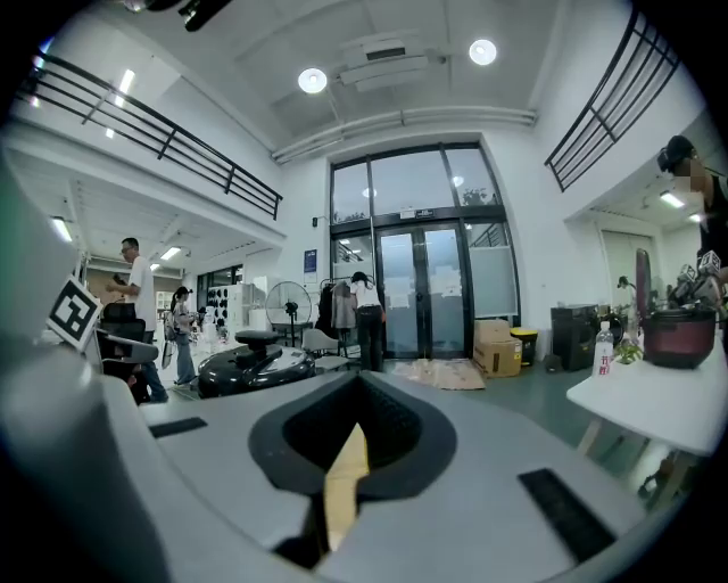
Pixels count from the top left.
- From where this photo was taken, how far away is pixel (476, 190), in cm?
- Approximately 278.4cm
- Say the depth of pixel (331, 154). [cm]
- Approximately 334.2cm
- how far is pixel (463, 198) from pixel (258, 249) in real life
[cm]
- Approximately 458.9cm
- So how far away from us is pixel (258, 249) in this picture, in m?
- Approximately 3.691m
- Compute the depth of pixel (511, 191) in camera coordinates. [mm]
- Approximately 2298mm
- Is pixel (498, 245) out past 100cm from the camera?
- Yes
